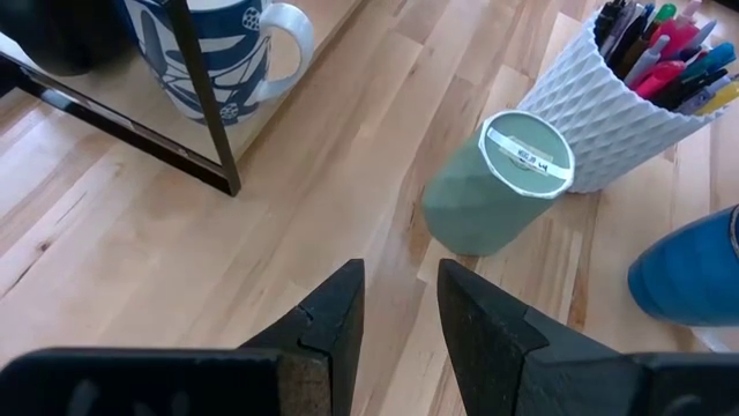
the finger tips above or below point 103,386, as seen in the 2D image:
above
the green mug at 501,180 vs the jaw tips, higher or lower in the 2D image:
higher
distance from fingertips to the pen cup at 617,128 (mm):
259
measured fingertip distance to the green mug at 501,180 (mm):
151
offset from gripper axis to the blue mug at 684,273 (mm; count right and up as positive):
225, -84
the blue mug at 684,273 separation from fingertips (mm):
284
